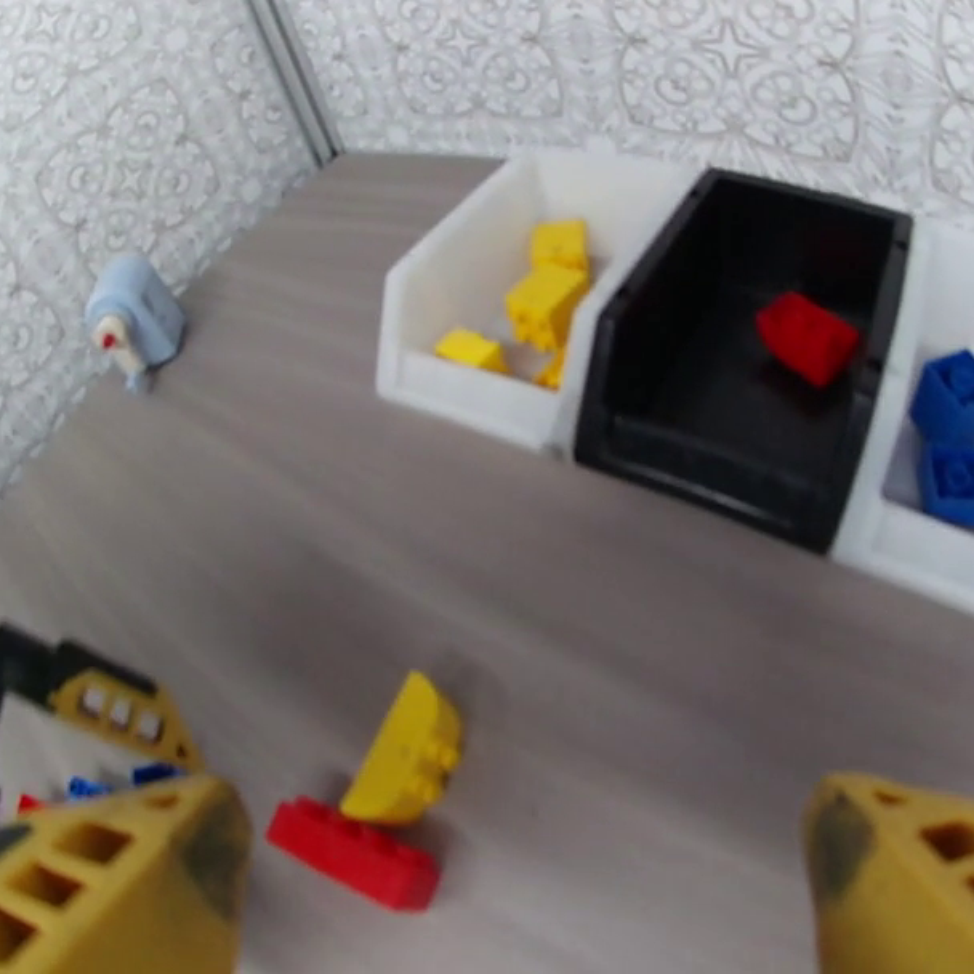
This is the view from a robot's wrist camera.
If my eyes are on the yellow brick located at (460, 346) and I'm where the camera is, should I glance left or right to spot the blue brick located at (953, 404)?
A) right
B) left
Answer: A) right
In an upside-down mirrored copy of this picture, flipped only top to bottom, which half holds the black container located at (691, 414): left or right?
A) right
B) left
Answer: A) right
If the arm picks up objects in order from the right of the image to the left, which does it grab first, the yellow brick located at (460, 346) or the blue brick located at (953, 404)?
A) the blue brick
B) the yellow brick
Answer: A) the blue brick
